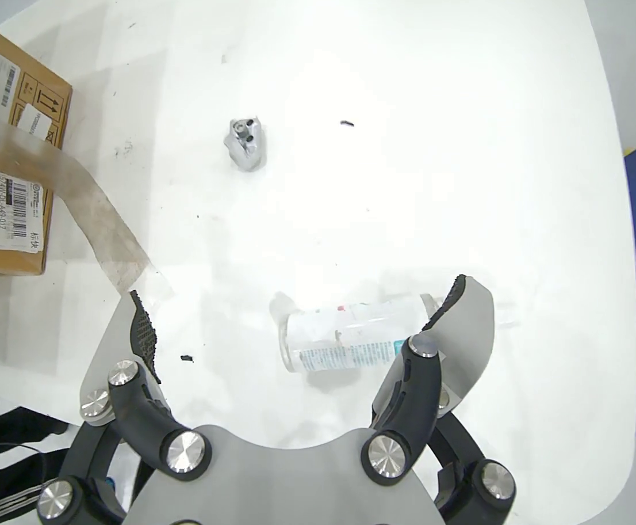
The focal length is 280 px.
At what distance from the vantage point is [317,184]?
0.719 ft

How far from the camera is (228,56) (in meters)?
0.26

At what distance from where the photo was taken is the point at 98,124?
0.28m

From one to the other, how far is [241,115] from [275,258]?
0.14 m

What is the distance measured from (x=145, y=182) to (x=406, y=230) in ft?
0.80

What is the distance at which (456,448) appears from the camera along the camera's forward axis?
76mm

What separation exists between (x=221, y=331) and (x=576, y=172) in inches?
10.94

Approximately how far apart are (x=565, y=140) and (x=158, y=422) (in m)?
0.27

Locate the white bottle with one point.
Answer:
(346,339)

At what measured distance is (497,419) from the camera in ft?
0.57

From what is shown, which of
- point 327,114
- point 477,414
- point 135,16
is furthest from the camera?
point 135,16

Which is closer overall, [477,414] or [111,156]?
[477,414]

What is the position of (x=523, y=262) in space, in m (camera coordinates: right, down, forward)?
(0.132, 0.001, 0.182)

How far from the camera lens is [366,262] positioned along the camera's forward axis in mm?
203

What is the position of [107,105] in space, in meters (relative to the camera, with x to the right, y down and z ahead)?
(-0.233, -0.174, 0.285)

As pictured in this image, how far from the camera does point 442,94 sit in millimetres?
207

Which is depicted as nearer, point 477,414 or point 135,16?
point 477,414

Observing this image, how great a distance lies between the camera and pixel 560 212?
0.18 metres
